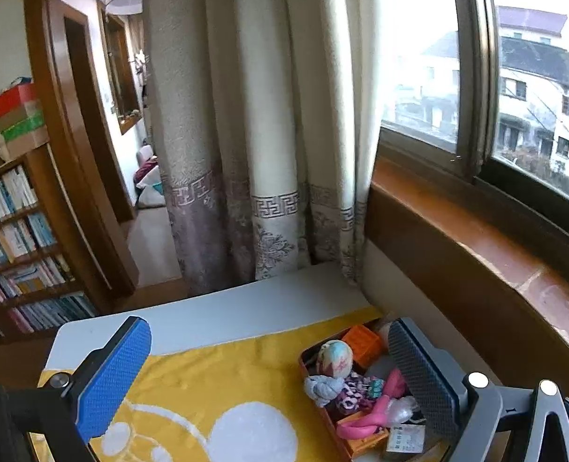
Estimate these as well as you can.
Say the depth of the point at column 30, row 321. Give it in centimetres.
~127 cm

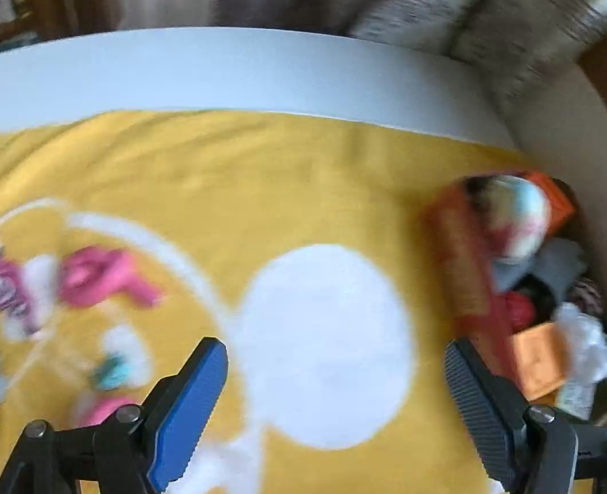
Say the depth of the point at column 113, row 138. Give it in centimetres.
~29 cm

